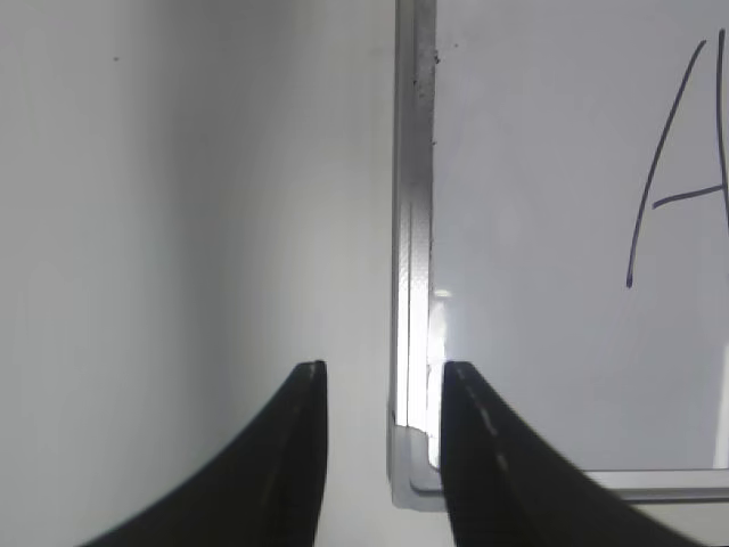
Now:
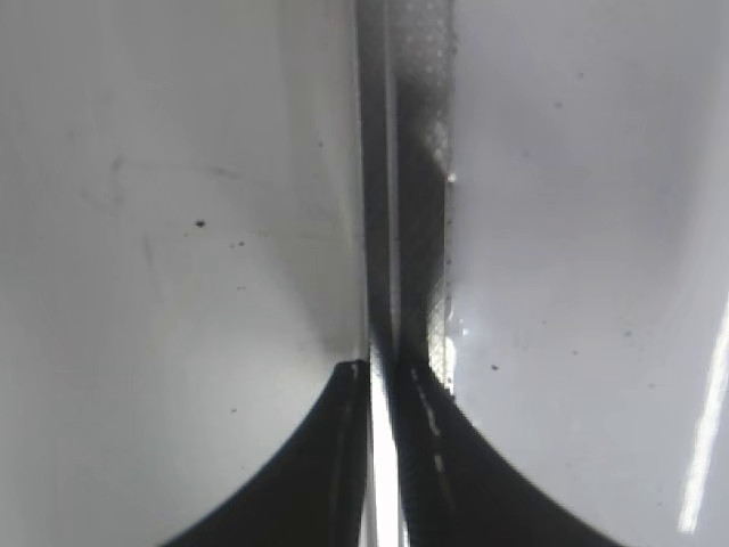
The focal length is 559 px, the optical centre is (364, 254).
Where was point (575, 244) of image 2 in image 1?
[483, 0]
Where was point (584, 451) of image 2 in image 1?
[495, 106]
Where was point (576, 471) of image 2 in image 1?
[492, 118]
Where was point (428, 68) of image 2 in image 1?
out of view
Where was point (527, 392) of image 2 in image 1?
[468, 71]
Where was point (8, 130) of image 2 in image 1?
out of view
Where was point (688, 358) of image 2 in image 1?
[535, 59]
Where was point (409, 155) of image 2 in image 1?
out of view
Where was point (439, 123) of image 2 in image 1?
out of view
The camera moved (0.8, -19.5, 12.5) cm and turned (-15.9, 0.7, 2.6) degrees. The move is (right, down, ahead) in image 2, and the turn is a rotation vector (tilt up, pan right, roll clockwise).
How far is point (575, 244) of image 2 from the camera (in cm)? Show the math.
Match in image 1: (483, 0)
Lens distortion: small
With the camera's turn undone = (483, 0) rotated by (15.9, -0.7, -2.6) degrees = (481, -226)
Shift in y = -226 - 244 = -470 px
Pixels from centre = -226 - 254 = -480 px
Depth = (focal length * move down - pixels from centre * move ahead) / shift = (559 * (-19.5) - (-480) * 12.5) / (-470) = (-10900.5 - (-6000)) / (-470) = -4900.5 / (-470) = 10.4 cm
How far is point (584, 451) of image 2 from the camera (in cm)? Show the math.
Match in image 1: (495, 106)
Lens distortion: small
With the camera's turn undone = (495, 106) rotated by (15.9, -0.7, -2.6) degrees = (492, -84)
Shift in y = -84 - 451 = -535 px
Pixels from centre = -84 - 254 = -338 px
Depth = (focal length * move down - pixels from centre * move ahead) / shift = (559 * (-19.5) - (-338) * 12.5) / (-535) = (-10900.5 - (-4225)) / (-535) = -6675.5 / (-535) = 12.5 cm
